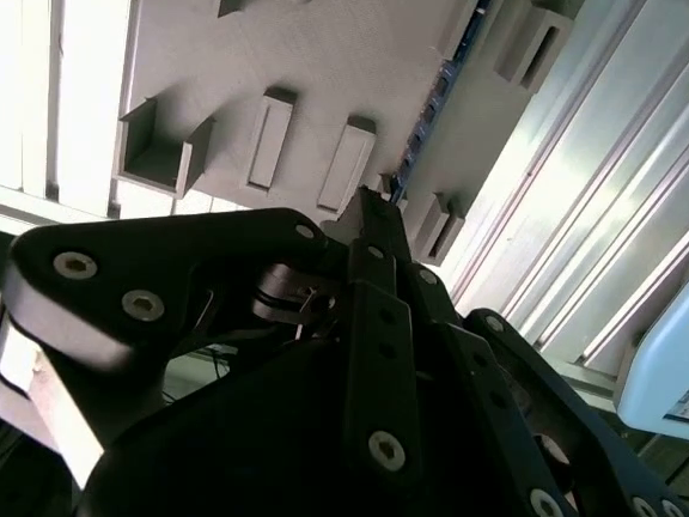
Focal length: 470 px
Query: In three-dimensional space, how far apart are point (169, 442) and point (470, 38)?
A) 42.6 cm B) 21.7 cm
Result: B
Query: what depth is point (169, 442) at
A) 0.8 cm B) 6.0 cm C) 3.1 cm D) 1.6 cm
Result: B
Query: Work out whether point (470, 38) or point (660, 427) is the more distant one.
A) point (660, 427) B) point (470, 38)
Result: A
Query: What is the depth value of point (620, 73)?
A) 25.3 cm B) 39.0 cm C) 16.4 cm D) 60.0 cm
Result: A
